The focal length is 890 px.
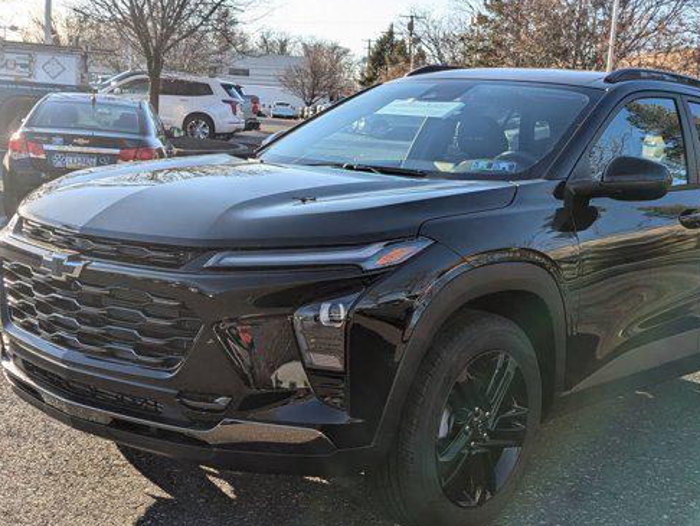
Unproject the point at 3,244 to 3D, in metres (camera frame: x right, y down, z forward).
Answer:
(-1.31, -0.07, 3.42)

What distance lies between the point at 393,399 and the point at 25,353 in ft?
4.51

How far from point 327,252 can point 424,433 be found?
0.68m

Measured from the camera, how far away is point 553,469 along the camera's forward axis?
3.97m

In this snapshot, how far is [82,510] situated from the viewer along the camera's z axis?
3.31 meters

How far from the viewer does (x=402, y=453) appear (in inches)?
113

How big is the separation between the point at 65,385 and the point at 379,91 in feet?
7.87

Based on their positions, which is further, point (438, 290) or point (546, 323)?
point (546, 323)

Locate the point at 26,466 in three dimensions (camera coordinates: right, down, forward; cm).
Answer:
(-133, 83, 368)

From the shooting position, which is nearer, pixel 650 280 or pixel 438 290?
pixel 438 290

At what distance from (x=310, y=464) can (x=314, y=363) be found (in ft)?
1.05

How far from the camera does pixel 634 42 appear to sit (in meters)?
24.8

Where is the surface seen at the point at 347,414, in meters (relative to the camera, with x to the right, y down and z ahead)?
(-0.01, 0.46, 2.71)

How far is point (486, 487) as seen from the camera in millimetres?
3266

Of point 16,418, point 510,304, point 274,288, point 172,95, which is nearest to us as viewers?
point 274,288

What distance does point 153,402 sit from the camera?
9.23 feet

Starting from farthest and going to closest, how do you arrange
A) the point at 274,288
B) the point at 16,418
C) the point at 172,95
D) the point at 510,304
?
the point at 172,95 → the point at 16,418 → the point at 510,304 → the point at 274,288

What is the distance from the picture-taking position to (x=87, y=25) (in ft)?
84.9

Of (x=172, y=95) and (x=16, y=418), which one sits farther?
(x=172, y=95)

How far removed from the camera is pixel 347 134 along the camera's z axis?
168 inches

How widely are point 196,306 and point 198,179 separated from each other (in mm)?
815

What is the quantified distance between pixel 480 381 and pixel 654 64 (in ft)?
84.6

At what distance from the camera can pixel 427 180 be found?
11.3 feet
